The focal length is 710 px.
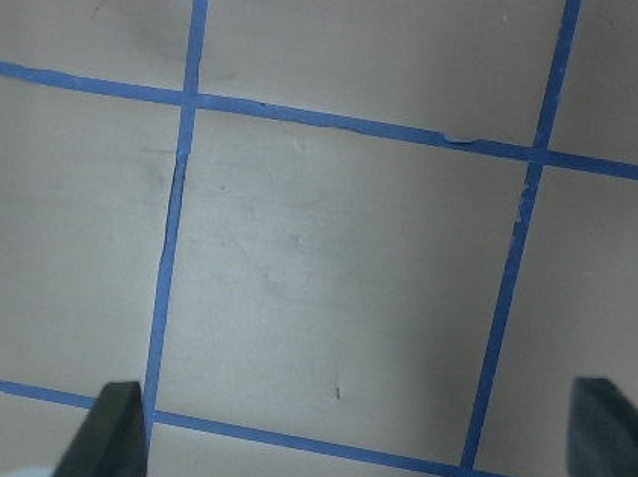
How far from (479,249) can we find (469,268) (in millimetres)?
16

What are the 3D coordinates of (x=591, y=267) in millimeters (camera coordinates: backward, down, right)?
(-489, 20, 186)

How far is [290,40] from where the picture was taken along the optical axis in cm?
46.9

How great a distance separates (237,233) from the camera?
49.8 centimetres

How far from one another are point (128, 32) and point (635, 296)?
1.280 ft

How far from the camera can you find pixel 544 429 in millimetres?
516

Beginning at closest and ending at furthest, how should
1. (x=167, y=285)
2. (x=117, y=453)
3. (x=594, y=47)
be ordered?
(x=117, y=453) < (x=594, y=47) < (x=167, y=285)

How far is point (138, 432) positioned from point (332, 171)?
358mm

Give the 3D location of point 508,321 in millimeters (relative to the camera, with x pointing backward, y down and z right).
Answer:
(-501, 58, 132)

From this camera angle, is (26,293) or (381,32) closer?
(381,32)

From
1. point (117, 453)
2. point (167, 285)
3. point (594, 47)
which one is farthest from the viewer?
point (167, 285)

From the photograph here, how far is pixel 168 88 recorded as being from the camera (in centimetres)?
48.1

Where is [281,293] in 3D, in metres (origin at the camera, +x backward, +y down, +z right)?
(-0.506, 0.039, -0.027)

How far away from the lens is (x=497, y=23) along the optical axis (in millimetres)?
460

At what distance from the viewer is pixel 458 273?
0.50m

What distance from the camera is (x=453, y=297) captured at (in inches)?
19.66

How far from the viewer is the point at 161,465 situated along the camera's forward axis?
0.54 meters

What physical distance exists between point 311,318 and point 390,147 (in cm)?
13.3

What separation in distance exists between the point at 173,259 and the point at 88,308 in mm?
74

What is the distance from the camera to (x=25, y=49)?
480mm

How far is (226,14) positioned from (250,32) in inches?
0.79

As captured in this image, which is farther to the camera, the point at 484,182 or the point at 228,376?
the point at 228,376

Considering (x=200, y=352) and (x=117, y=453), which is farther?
(x=200, y=352)
